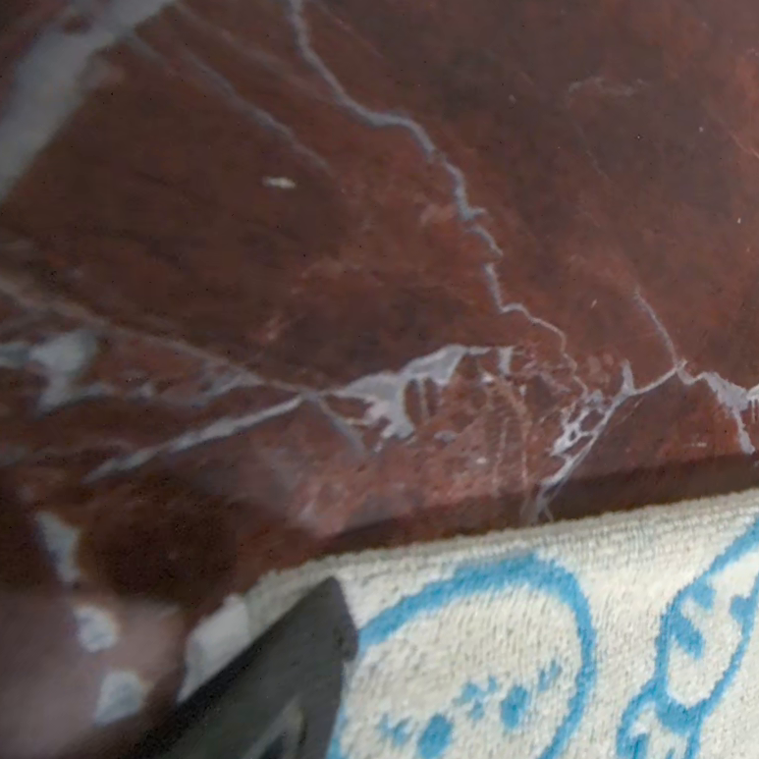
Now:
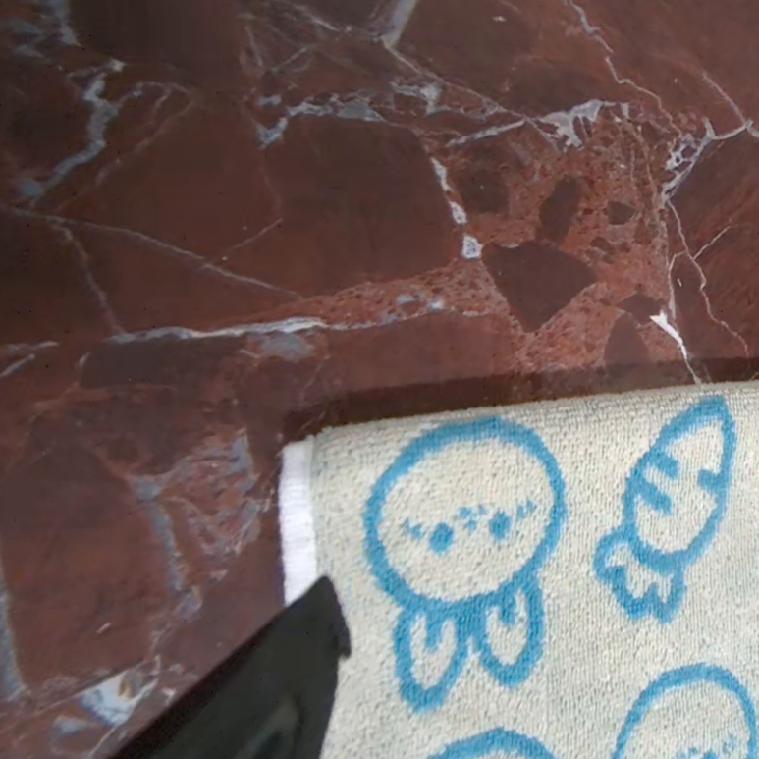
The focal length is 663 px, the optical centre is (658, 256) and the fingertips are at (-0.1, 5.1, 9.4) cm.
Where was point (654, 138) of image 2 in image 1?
[543, 405]
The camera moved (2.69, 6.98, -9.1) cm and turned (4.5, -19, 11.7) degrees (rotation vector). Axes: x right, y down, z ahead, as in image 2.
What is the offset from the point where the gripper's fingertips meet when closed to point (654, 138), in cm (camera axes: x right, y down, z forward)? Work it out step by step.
Same point in image 1: (543, 405)
Lens distortion: small
Without the rotation = (543, 405) rotated by (-4.5, 19, -11.7) degrees = (803, 460)
Disparity in y = 460 - 138 = 322 px
Pixels from centre = 460 - 256 = 204 px
Depth = (focal length * move down - pixels from centre * move ahead) / disparity = (663 * 6.98 - 204 * (-9.1)) / 322 = (4627.74 - (-1856.4)) / 322 = 6484.14 / 322 = 20.1 cm
Right of the camera: about -0.1 cm
Down from the camera: about -3.4 cm
From the fingertips = (right, down, depth) - fingertips = (-0.1, -3.4, 20.1) - (-0.1, 5.1, 9.4) = (0.0, -8.5, 10.7) cm
Between the fingers? no
